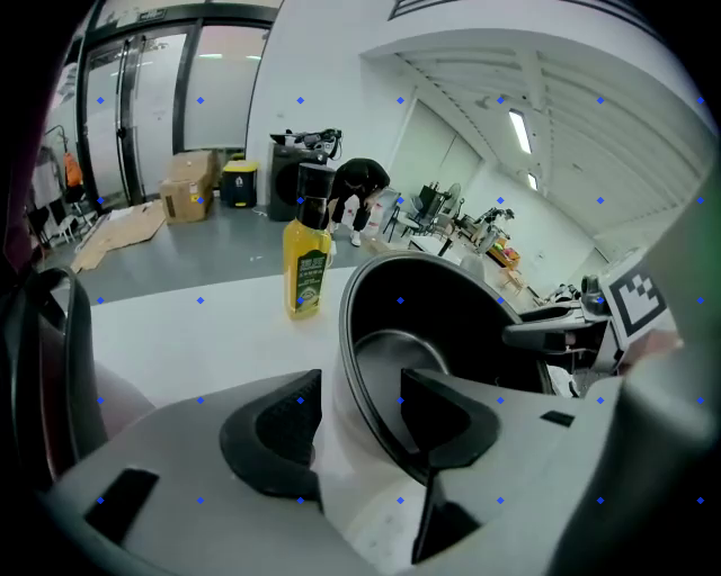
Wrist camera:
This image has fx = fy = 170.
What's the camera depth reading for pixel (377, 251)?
2.17 m
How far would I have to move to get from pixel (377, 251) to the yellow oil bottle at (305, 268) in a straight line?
2.05 m
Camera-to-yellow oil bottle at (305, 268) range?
0.18 m
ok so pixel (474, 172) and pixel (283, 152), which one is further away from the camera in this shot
pixel (474, 172)
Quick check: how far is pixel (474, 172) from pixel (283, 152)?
5.20 m
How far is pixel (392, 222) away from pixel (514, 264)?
3.77 m
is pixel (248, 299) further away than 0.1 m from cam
yes
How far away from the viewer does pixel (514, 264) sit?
3.75 m
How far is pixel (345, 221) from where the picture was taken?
2.35 m
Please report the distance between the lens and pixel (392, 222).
2.96 m
